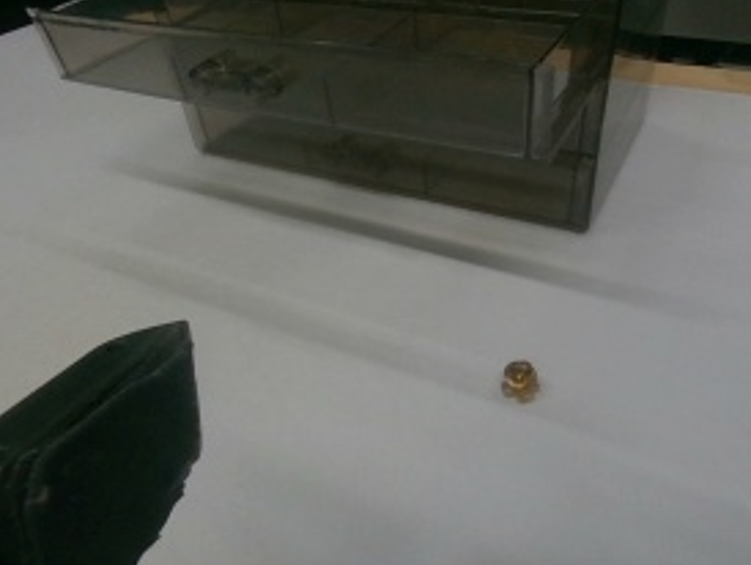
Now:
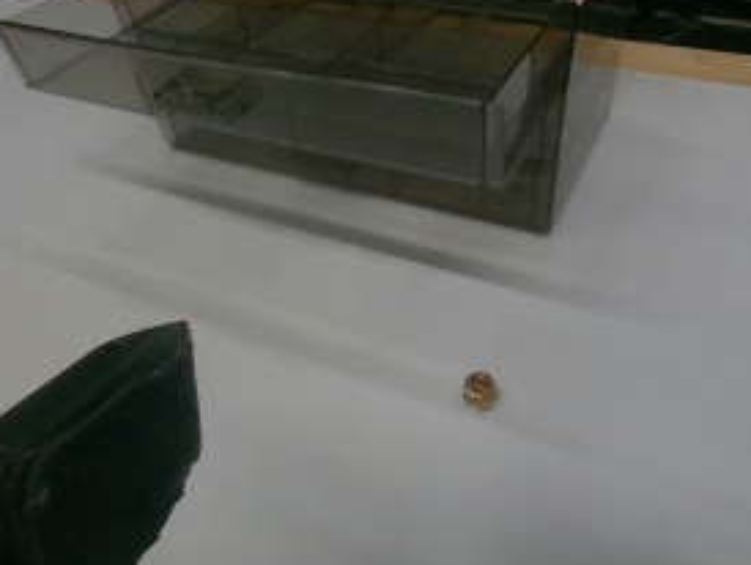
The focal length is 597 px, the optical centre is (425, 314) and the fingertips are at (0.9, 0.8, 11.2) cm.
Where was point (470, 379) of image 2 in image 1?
[510, 368]
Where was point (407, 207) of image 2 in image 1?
[440, 206]
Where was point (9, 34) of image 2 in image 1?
[52, 28]
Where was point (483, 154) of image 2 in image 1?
[529, 125]
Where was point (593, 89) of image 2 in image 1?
[627, 96]
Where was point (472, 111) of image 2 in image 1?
[520, 73]
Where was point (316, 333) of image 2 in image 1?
[346, 325]
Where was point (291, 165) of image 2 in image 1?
[322, 167]
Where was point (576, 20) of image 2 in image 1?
[621, 3]
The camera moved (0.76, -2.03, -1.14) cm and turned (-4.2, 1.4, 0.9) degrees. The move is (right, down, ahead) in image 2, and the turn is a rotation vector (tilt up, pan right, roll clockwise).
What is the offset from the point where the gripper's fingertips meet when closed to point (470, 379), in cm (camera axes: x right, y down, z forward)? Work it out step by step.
Match in image 1: (510, 368)
Lens distortion: small
With the camera's turn undone = (510, 368) rotated by (4.2, -1.4, -0.9) degrees = (495, 323)
Parallax in y = 323 - 379 = -56 px
Pixels from centre = 323 - 314 = 9 px
Depth = (focal length · move down - pixels from centre · move ahead) / parallax = (597 · (-2.03) - 9 · (-1.14)) / (-56) = (-1211.91 - (-10.26)) / (-56) = -1201.65 / (-56) = 21.5 cm
Right of the camera = (x - centre x) · depth / focal length = (470 - 425) · 21.5 / 597 = 1.6 cm
Down from the camera = (y - centre y) · depth / focal length = (379 - 314) · 21.5 / 597 = 2.3 cm
Offset = (right, down, depth) - fingertips = (1.6, 2.3, 21.5) - (0.9, 0.8, 11.2) = (0.7, 1.5, 10.3) cm
Between the fingers? no
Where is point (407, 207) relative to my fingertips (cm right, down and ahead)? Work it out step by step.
Match in image 1: (440, 206)
Lens distortion: small
With the camera's turn undone = (440, 206) rotated by (4.2, -1.4, -0.9) degrees = (423, 160)
Parallax in y = 160 - 207 = -47 px
Pixels from centre = 160 - 314 = -154 px
Depth = (focal length · move down - pixels from centre · move ahead) / parallax = (597 · (-2.03) - (-154) · (-1.14)) / (-47) = (-1211.91 - 175.56) / (-47) = -1387.47 / (-47) = 29.5 cm
Right of the camera = (x - centre x) · depth / focal length = (407 - 425) · 29.5 / 597 = -0.9 cm
Down from the camera = (y - centre y) · depth / focal length = (207 - 314) · 29.5 / 597 = -5.3 cm
Offset = (right, down, depth) - fingertips = (-0.9, -5.3, 29.5) - (0.9, 0.8, 11.2) = (-1.8, -6.1, 18.3) cm
Between the fingers? no
